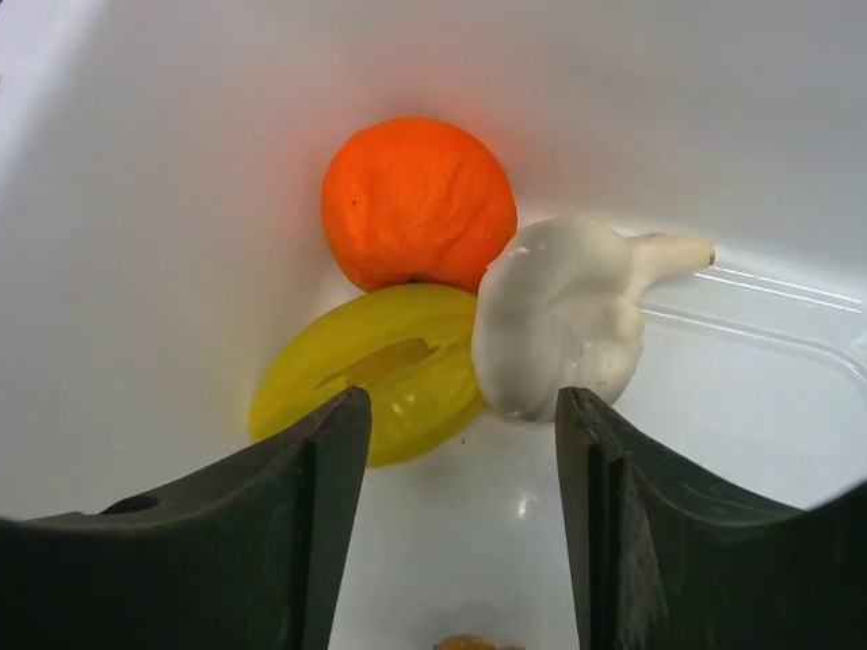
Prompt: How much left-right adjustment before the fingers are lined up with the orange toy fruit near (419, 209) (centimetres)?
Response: 1.5cm left or so.

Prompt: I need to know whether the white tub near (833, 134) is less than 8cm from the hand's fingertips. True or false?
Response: false

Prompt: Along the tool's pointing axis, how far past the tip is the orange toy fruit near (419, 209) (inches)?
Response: It's 2.9in.

